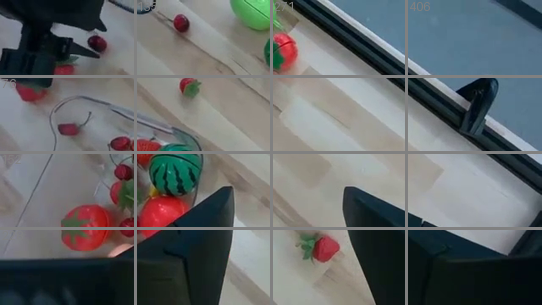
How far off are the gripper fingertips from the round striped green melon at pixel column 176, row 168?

approximately 22.7 cm

